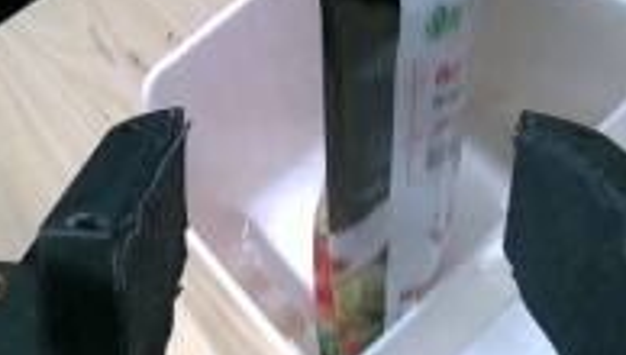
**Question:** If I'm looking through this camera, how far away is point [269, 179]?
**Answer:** Estimated at 31 cm.

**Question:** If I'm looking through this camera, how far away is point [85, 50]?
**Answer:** Estimated at 42 cm.

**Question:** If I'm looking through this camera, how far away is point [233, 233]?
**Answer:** Estimated at 31 cm.

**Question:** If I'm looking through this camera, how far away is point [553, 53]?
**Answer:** Estimated at 25 cm.

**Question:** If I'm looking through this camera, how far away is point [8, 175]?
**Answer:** Estimated at 38 cm.

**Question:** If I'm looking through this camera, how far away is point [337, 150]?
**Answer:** Estimated at 15 cm.

